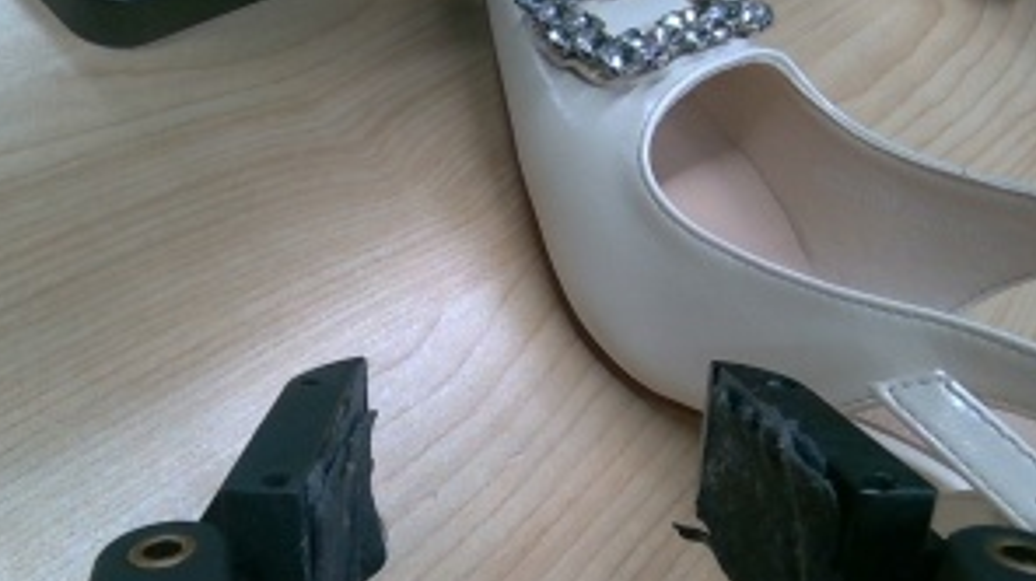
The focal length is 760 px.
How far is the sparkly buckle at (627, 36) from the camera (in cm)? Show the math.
Actual span ≈ 5.0 cm
Edges: (537, 36), (747, 36)
Span in pixels = 747 − 537 = 210 px
Distance from the camera = focal length × actual span / span in pixels = 760 × 5.0 / 210 = 18.1 cm
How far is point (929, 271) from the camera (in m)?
0.173
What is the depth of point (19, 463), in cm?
13.4
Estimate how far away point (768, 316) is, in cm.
14.2
